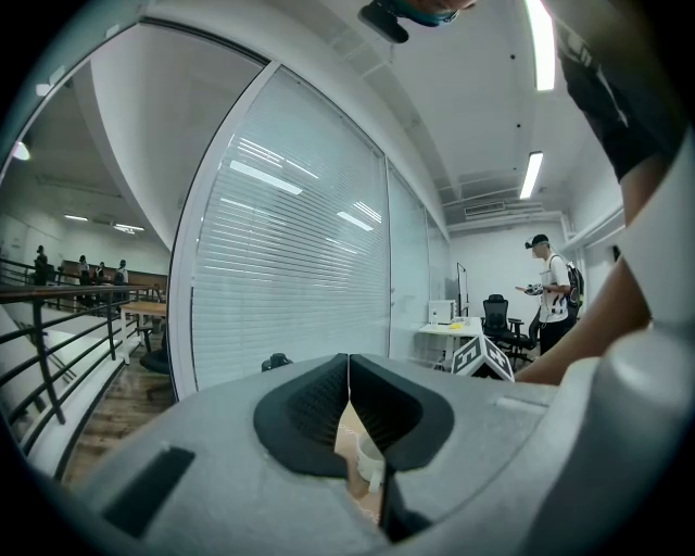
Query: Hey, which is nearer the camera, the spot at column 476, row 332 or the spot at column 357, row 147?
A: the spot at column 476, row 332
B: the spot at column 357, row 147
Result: B
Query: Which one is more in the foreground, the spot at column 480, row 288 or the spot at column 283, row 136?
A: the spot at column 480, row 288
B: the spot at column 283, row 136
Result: B
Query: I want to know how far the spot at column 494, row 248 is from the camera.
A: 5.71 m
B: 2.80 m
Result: B
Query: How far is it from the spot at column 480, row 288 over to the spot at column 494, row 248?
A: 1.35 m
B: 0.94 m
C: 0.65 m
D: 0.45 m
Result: B
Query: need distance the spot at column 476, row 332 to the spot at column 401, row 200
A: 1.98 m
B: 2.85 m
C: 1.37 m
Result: C
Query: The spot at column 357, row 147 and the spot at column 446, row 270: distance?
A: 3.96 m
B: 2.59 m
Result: B
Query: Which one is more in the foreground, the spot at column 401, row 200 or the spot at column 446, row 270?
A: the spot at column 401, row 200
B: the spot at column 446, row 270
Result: A
